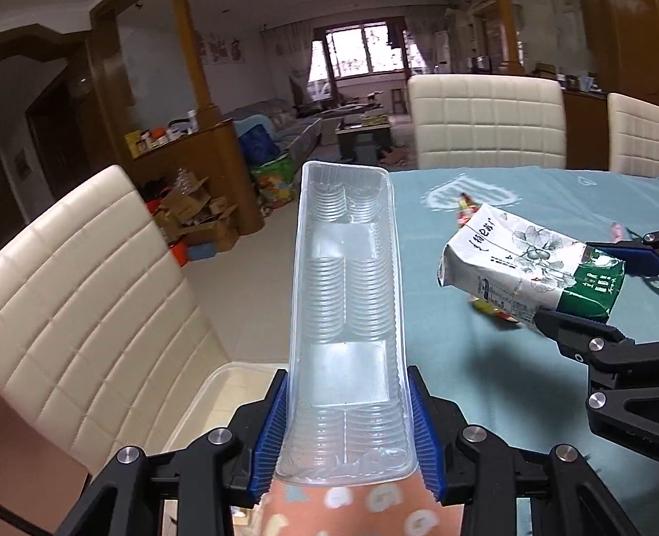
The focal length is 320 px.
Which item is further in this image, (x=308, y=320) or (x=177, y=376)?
(x=177, y=376)

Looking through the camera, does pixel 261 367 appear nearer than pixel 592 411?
No

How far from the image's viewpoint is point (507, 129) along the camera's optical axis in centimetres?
62.3

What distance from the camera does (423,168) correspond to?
70.7 cm

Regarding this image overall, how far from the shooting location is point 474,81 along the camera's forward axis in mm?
596

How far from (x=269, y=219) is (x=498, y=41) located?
138.95 inches

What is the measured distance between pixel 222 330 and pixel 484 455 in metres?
1.597

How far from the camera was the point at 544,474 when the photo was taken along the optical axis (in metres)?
0.053

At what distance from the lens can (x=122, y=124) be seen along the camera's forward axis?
195.3 centimetres

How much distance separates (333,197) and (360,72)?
19.833 feet

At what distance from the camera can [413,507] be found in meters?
0.148

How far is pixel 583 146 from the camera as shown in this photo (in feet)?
5.030

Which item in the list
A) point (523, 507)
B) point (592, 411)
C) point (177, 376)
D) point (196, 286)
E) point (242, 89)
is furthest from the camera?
point (242, 89)

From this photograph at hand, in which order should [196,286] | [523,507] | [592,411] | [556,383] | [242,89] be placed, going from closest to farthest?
[592,411] < [523,507] < [556,383] < [196,286] < [242,89]

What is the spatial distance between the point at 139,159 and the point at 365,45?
181.28 inches

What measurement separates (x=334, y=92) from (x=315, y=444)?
20.186ft

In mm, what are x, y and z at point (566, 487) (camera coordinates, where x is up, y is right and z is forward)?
(-48, 53, 43)

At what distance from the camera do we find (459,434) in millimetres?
70

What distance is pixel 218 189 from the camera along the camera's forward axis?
7.185 feet

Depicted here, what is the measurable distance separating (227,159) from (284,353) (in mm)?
1466

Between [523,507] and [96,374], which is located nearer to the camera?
[523,507]

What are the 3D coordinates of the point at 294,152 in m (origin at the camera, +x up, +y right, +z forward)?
(1.261, -0.386, 3.312)

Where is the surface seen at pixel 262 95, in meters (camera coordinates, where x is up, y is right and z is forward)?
(2.890, -1.143, 4.674)
